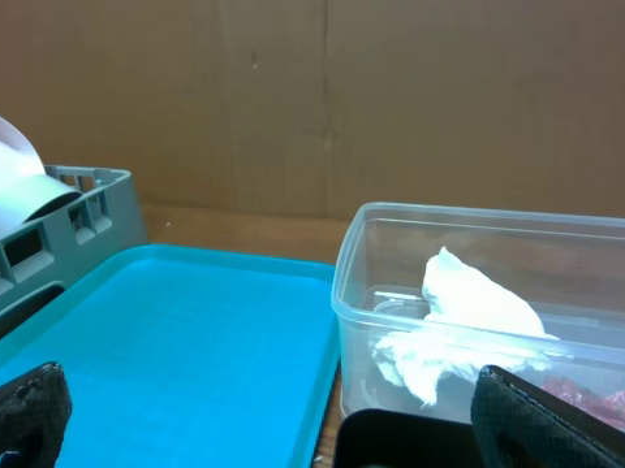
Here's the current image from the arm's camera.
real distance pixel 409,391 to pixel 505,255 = 195 mm
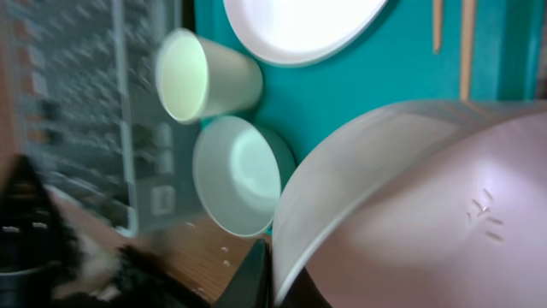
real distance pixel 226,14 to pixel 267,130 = 127 mm
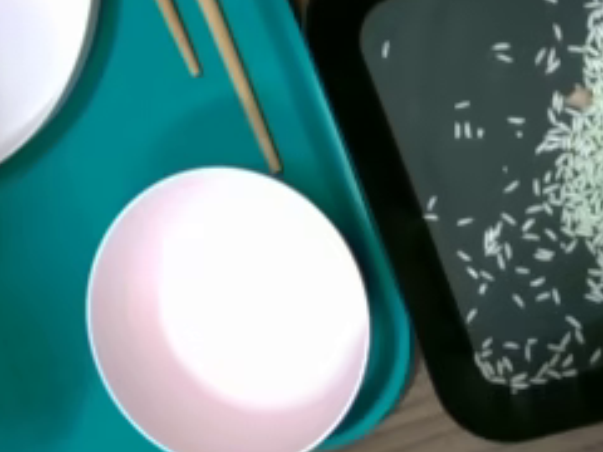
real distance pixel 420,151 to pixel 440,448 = 123 mm
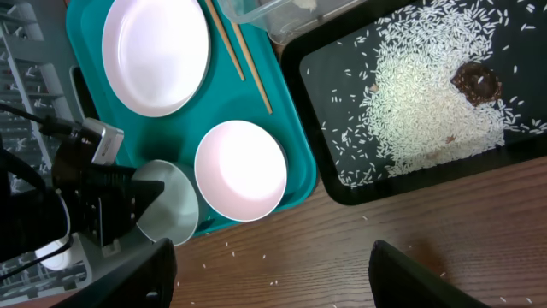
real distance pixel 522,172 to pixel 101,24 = 576 mm
